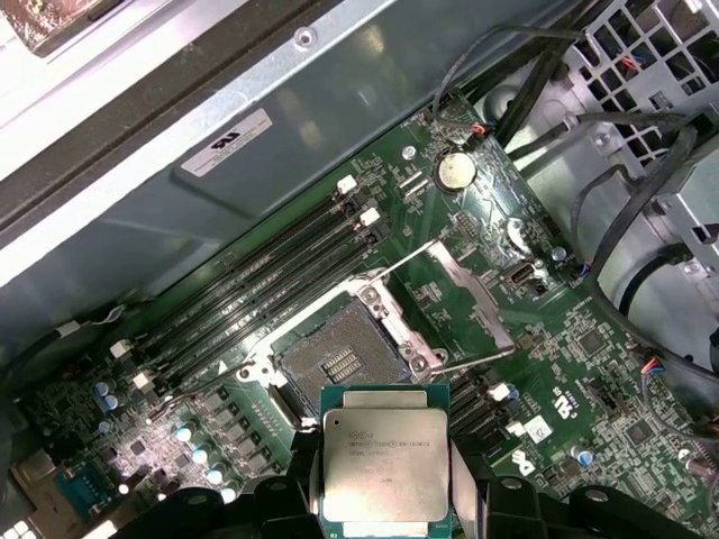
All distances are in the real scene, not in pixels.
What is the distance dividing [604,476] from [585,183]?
0.556 ft

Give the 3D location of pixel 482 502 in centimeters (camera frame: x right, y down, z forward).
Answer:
(2.9, 5.4, 10.5)

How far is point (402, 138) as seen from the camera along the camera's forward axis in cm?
24.7

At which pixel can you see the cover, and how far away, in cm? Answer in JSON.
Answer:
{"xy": [474, 294], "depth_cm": 24.8}

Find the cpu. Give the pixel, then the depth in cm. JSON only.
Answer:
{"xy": [384, 465], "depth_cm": 14.5}

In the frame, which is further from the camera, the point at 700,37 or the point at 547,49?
the point at 547,49

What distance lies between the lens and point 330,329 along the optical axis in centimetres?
24.6

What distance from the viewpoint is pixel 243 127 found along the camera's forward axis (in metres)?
0.13

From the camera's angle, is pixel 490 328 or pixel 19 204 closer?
pixel 19 204

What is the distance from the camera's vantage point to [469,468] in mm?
121

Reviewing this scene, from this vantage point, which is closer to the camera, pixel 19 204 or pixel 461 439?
pixel 19 204

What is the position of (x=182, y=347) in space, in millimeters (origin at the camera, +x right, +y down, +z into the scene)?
(-99, 40, 247)

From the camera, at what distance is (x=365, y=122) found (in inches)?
8.27

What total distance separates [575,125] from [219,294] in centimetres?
22.8

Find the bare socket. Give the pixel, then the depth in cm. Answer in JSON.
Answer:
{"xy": [338, 362], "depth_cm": 24.6}

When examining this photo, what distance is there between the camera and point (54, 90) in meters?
0.27

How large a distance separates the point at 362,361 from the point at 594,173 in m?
0.18

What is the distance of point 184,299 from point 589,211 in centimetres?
24.0

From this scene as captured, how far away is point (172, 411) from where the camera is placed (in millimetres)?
249

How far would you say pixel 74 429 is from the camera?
24.9cm
